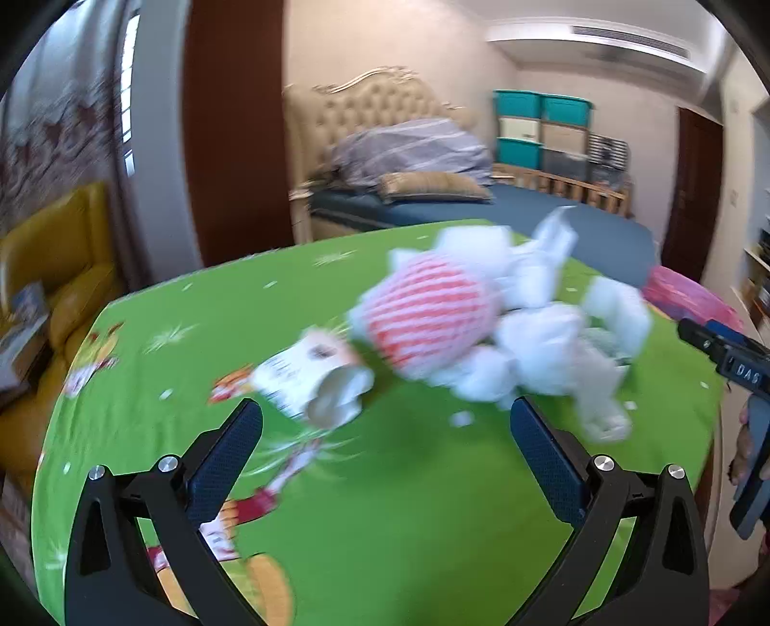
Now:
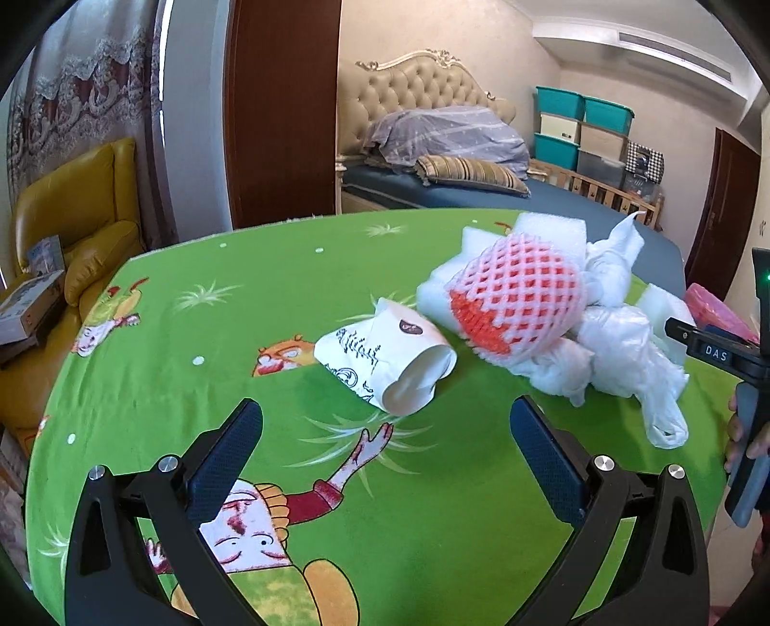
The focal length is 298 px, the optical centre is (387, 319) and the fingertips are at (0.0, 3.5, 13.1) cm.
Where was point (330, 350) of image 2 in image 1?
[266, 376]
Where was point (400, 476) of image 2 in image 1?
[329, 482]
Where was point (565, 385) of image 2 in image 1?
[487, 391]
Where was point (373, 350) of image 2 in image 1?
[296, 374]
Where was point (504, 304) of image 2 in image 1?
[407, 321]
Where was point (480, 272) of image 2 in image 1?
[388, 293]
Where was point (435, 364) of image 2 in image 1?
[348, 382]
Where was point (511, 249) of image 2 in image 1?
[416, 268]
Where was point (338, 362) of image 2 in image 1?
[272, 386]
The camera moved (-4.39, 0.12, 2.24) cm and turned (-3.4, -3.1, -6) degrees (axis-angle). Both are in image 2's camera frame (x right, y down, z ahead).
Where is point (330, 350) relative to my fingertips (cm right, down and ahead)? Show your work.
In image 1: (266, 376)
Lens distortion: too large to triangulate
Depth: about 17.4 cm
Right of the camera = (x - centre x) * depth / focal length = (330 - 387) * 17.4 / 298 = -3.3 cm
Down from the camera = (y - centre y) * depth / focal length = (350 - 319) * 17.4 / 298 = 1.8 cm
Offset = (right, down, depth) - fingertips = (-3.3, 1.8, 17.4) - (0.0, 3.5, 13.1) = (-3.3, -1.7, 4.3) cm
Would the fingertips close on that exact spot? no
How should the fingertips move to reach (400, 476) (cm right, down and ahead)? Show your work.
In image 1: (329, 482)
Lens distortion: too large to triangulate
Depth: about 14.2 cm
Right of the camera: about 0.7 cm
Down from the camera: about 8.4 cm
Offset = (right, down, depth) - fingertips = (0.7, 8.4, 14.2) - (0.0, 3.5, 13.1) = (0.7, 4.9, 1.1) cm
Would the fingertips close on that exact spot? no
